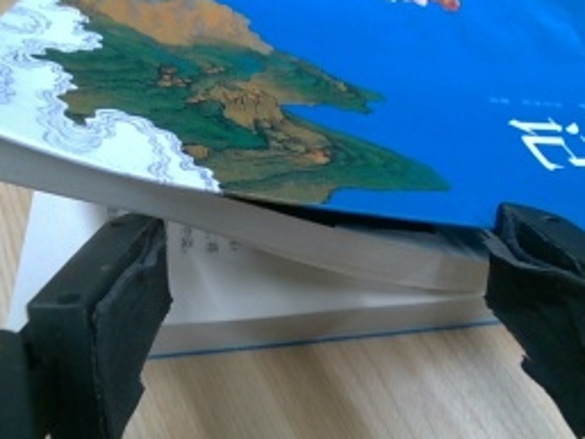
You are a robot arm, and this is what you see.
Measure the cover at (442, 73) to the point at (322, 406), straight line. I need it in millimeters. Tell me briefly.
Looks like 109 mm.
Is the cover at (442, 73) less than 300 mm away from where the picture was taken? Write 1 for yes and 0 for no.
1
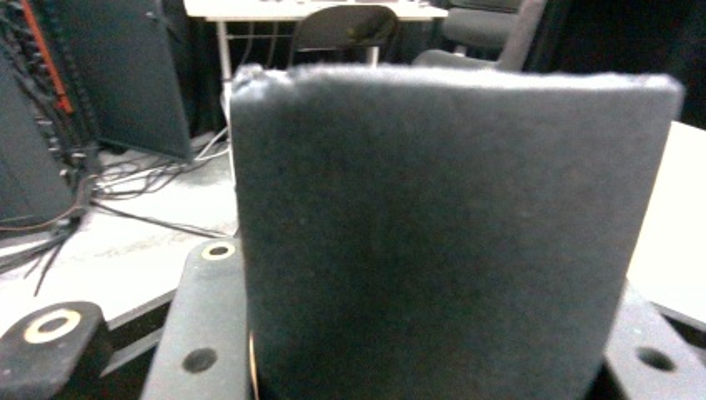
Measure the point at (596, 34) to the point at (160, 112), straight line. I need it in millimeters. Tell me briefly.
Looks like 1604 mm.
Is the point at (160, 112) less than 3400 mm away from where the picture was taken? Write 1 for yes and 0 for no.
1
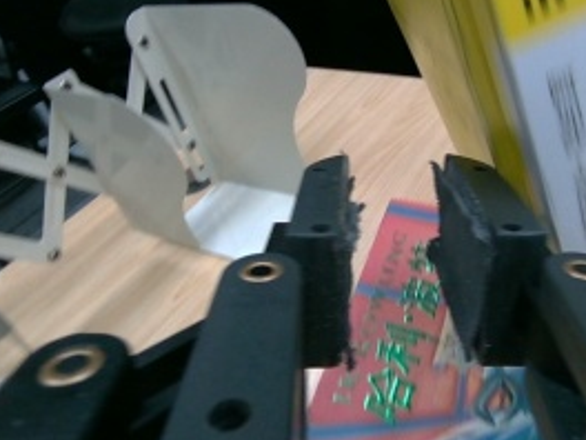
Measure the point at (527, 225) to the point at (367, 352), straight line. I need it in millimeters. Tell me briefly.
Looks like 182 mm.
Is the point at (271, 63) less than 500 mm away from where the picture was taken? Write 1 for yes and 0 for no.
1
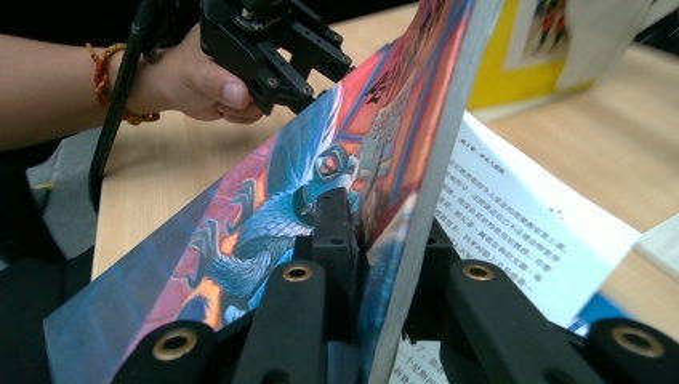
Measure the point at (136, 90) to the point at (111, 48), straight line. I need it in millimeters. Tell me briefly.
Looks like 37 mm.
Is the point at (119, 312) less than 400 mm away from where the picture was taken? Write 1 for yes and 0 for no.
1
